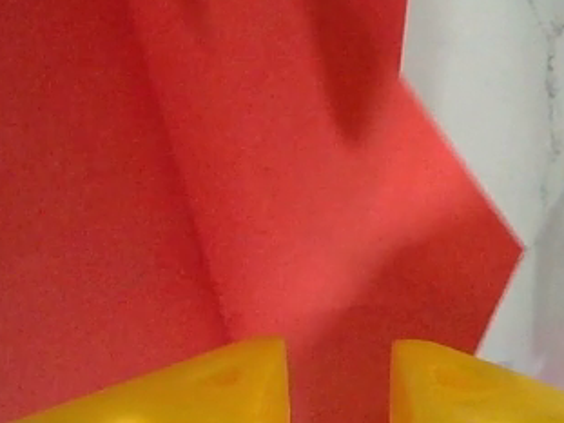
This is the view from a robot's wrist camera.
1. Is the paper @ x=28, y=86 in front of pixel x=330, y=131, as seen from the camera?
yes
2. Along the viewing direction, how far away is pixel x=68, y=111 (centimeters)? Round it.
Depth: 10cm.
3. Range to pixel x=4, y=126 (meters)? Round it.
The camera is 0.10m from pixel x=4, y=126.
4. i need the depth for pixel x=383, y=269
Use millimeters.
Its depth is about 136mm.
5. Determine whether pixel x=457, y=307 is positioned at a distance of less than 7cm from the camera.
no
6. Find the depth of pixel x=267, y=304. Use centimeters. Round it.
Roughly 13cm.
